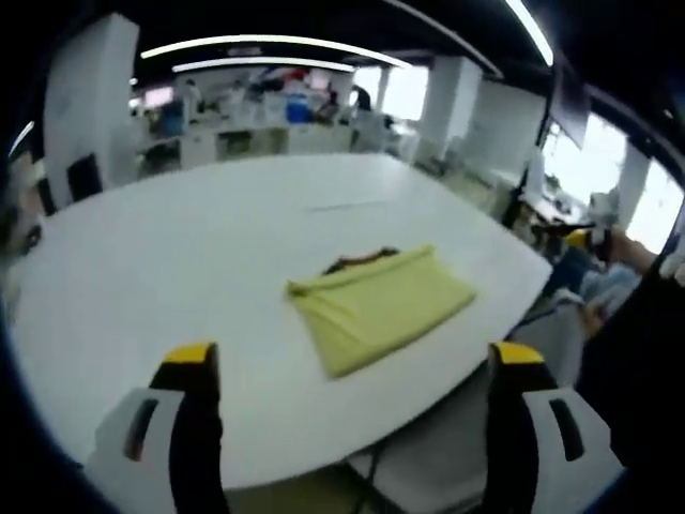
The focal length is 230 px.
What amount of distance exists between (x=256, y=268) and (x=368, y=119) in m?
2.475

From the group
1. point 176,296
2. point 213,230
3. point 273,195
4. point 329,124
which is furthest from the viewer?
point 329,124

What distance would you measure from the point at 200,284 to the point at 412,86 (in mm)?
5883

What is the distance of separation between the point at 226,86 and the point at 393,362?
21.908 ft

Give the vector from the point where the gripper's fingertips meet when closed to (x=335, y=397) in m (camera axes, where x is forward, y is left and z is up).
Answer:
(0.142, 0.019, -0.150)

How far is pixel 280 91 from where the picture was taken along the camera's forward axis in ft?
15.515

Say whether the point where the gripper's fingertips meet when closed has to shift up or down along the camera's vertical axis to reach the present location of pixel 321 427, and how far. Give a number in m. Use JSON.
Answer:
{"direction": "down", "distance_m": 0.177}

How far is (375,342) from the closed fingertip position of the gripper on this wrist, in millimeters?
245

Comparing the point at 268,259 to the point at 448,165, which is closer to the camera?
the point at 268,259

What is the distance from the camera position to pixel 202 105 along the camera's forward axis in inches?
160.23

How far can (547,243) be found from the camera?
1676 mm

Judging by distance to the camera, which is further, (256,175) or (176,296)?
(256,175)

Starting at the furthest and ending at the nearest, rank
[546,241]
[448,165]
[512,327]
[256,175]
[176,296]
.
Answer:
[448,165], [546,241], [256,175], [512,327], [176,296]

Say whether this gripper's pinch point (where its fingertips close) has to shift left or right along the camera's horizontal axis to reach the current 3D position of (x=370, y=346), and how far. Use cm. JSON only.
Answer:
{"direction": "right", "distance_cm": 3.3}

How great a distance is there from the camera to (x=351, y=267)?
1.580 feet

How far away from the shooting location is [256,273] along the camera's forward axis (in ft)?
1.400

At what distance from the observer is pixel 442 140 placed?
12.797ft

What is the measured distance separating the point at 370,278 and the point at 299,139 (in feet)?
7.502

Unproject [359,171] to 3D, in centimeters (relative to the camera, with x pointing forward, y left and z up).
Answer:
(101.1, -3.5, 36.9)

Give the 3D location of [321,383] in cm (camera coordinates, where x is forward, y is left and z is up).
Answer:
(28.0, 4.2, -18.5)

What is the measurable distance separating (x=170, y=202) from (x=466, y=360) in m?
0.923

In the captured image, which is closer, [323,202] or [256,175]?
[323,202]

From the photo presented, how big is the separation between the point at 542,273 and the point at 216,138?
2.652 meters

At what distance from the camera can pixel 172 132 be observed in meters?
1.454

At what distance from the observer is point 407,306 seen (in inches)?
16.53

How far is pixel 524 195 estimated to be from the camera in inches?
32.11

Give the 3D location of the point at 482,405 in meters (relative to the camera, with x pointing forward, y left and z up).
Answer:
(0.266, -0.216, -0.253)
